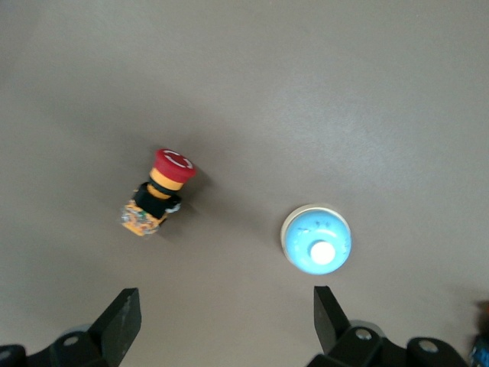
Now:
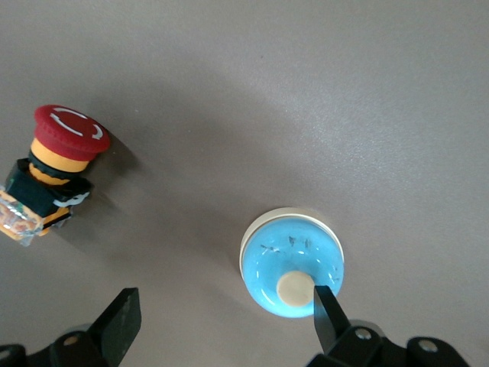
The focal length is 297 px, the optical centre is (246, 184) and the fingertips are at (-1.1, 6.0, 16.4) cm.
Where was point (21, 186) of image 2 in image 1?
[145, 200]
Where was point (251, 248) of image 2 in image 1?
[291, 231]
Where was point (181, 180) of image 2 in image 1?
[241, 192]
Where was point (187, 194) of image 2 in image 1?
[245, 201]
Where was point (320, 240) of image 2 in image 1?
[334, 222]
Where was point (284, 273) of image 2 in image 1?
[314, 244]
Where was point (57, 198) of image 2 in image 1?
[167, 207]
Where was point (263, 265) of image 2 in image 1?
[300, 241]
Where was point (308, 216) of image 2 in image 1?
[325, 208]
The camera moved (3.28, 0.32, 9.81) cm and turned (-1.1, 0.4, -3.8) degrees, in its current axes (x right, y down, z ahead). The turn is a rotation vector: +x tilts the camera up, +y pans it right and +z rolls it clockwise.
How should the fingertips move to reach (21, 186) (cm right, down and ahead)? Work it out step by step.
Match in image 1: (145, 200)
Lens distortion: small
Without the rotation = (145, 200) rotated by (1.1, -0.4, 3.8) degrees = (142, 188)
Shift in x = 142 - 21 = 121 px
Pixels from centre = 142 - 246 = -104 px
Depth = (focal length * move right - pixels from centre * move ahead) / shift = (297 * 3.28 - (-104) * 9.81) / 121 = (974.16 - (-1020.24)) / 121 = 1994.4 / 121 = 16.5 cm
Right of the camera: about -12.7 cm
Down from the camera: about 0.1 cm
From the fingertips = (right, down, depth) - fingertips = (-12.7, 0.1, 16.5) - (-1.1, 6.0, 16.4) = (-11.6, -5.9, 0.1) cm
Between the fingers? no
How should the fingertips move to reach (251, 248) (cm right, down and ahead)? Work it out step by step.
Match in image 1: (291, 231)
Lens distortion: small
Without the rotation = (291, 231) rotated by (1.1, -0.4, 3.8) degrees = (286, 228)
Shift in x = 286 - 251 = 35 px
Pixels from centre = 286 - 246 = 40 px
Depth = (focal length * move right - pixels from centre * move ahead) / shift = (297 * 3.28 - 40 * 9.81) / 35 = (974.16 - 392.4) / 35 = 581.76 / 35 = 16.6 cm
Right of the camera = (x - centre x) * depth / focal length = (251 - 246) * 16.6 / 297 = 0.3 cm
Down from the camera = (y - centre y) * depth / focal length = (248 - 184) * 16.6 / 297 = 3.6 cm
From the fingertips = (right, down, depth) - fingertips = (0.3, 3.6, 16.6) - (-1.1, 6.0, 16.4) = (1.4, -2.4, 0.2) cm
Between the fingers? no
